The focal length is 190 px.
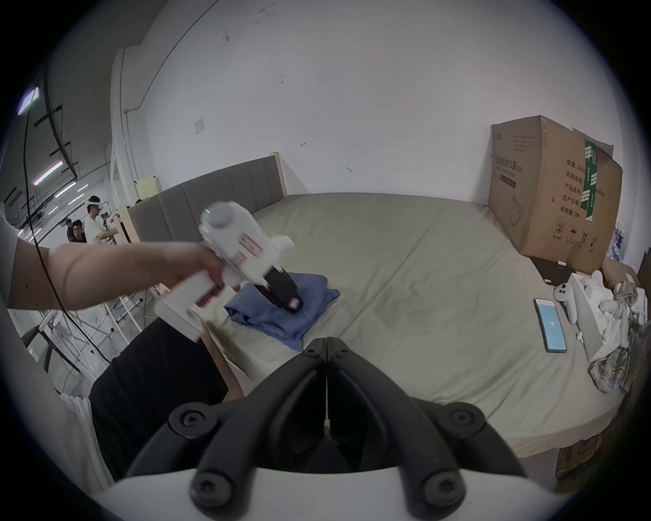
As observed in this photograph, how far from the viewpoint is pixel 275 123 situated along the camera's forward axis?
1.24m

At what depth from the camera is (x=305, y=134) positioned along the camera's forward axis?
1211 millimetres

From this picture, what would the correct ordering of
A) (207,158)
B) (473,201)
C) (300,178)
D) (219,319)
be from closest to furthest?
(219,319) < (473,201) < (300,178) < (207,158)

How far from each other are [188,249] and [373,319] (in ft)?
1.17

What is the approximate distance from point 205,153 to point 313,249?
2115 mm

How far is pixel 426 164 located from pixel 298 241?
0.91 metres

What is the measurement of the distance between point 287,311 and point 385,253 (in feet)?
1.18

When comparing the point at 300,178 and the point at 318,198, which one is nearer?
the point at 318,198

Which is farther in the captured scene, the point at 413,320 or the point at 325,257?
the point at 325,257

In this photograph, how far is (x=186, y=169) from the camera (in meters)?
2.08

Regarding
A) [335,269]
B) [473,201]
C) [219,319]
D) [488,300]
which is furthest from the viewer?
[473,201]

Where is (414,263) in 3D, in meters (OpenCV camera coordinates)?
(0.254, 0.007, 0.514)

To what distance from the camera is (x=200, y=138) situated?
1647 mm

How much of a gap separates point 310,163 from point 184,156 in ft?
6.74

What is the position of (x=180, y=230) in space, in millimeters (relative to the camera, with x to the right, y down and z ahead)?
(-779, -162, 844)

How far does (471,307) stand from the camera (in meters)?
0.35

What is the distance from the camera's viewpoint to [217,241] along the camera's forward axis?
0.740 feet

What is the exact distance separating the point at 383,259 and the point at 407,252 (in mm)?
89

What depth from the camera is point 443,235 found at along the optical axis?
2.038ft

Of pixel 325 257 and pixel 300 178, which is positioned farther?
pixel 300 178

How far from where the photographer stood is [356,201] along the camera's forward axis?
1089mm

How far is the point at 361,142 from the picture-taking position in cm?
108.1

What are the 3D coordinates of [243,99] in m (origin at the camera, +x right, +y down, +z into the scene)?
(-0.715, -1.412, 1.193)
